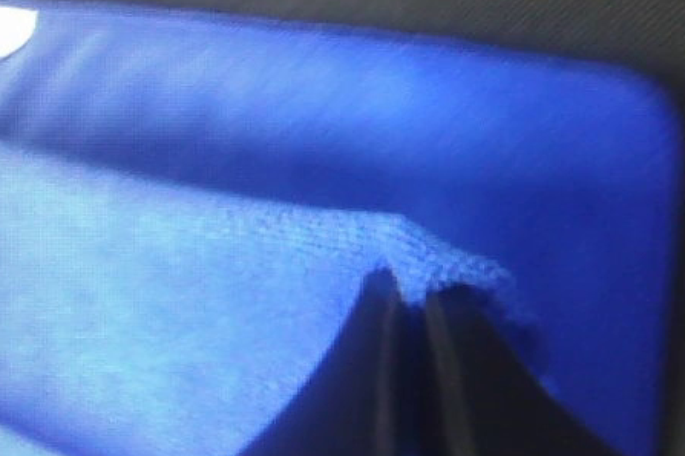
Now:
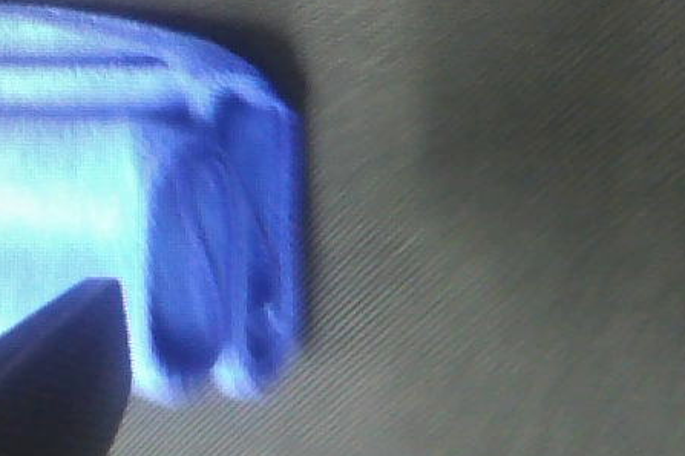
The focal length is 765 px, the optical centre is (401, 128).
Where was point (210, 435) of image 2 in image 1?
out of view
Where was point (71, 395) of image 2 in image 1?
on the gripper
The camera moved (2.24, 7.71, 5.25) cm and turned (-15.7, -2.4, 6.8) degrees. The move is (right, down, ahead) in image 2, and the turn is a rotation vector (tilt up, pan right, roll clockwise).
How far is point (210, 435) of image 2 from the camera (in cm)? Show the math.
Match in image 1: out of view, so can't triangulate
Depth ≈ 22.8 cm
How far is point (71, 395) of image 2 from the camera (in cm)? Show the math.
Match in image 1: it moves with the camera, so can't triangulate
Depth ≈ 10.0 cm
